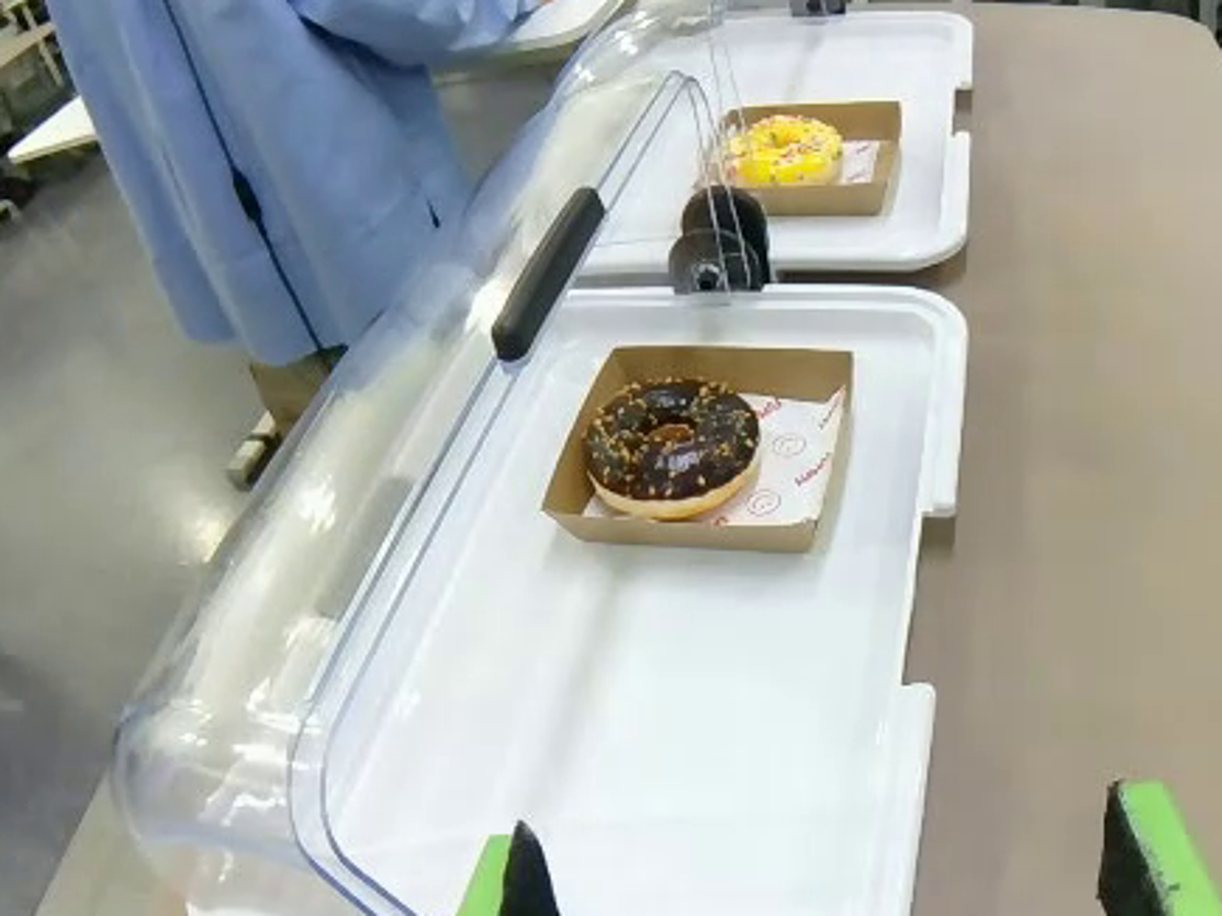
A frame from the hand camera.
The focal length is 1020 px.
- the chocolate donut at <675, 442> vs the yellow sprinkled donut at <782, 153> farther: the yellow sprinkled donut
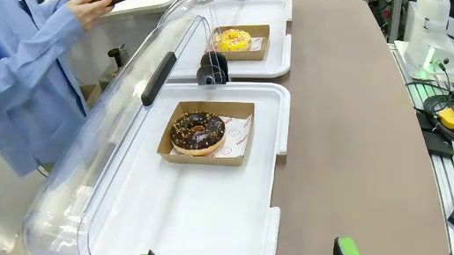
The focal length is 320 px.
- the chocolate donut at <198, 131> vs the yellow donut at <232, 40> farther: the yellow donut
